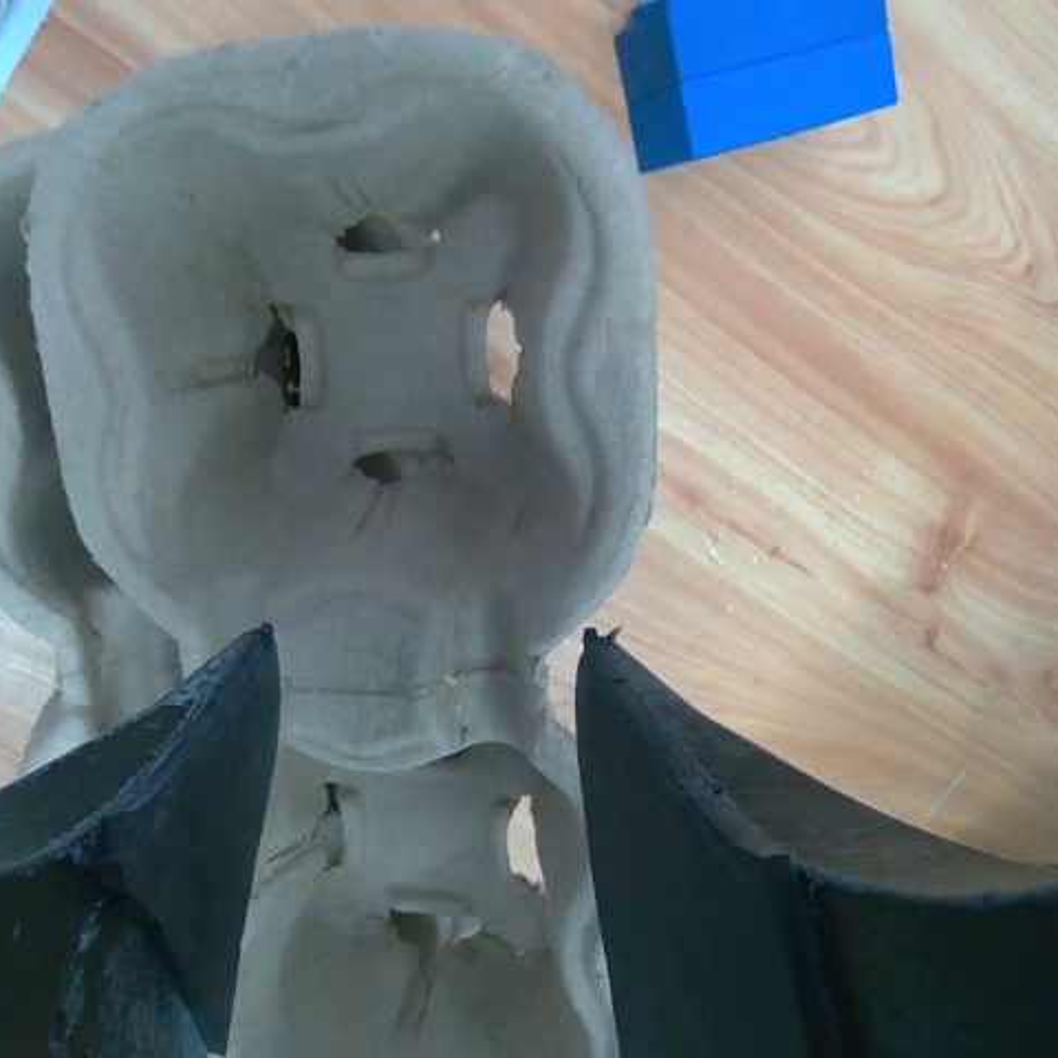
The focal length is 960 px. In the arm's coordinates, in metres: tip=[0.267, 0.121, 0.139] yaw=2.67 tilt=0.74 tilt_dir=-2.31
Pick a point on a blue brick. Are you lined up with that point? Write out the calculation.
Blue brick: at (739, 109)
Where the gripper would land if it went straight down: (402, 618)
Error right in the image ≈ 0.106 m
Error up in the image ≈ 0.110 m
Image right, in the arm's axes = (cos(yaw), sin(yaw)) = (cos(2.67), sin(2.67)) = (-0.891, 0.454)
Image up, in the arm's axes = (-sin(yaw), cos(yaw)) = (-0.454, -0.891)
Move = error right * image right + error up * image up = 0.106 * (-0.891, 0.454) + 0.110 * (-0.454, -0.891) = (-0.144, -0.050) m
New position = tip + move = (0.267, 0.121) + (-0.144, -0.050) = (0.123, 0.071) m
Distance to move = sqrt((-0.144)^2 + (-0.050)^2) = 0.152 m
Lined up (within 0.02 m)? 0.152 >= 0.02, so no
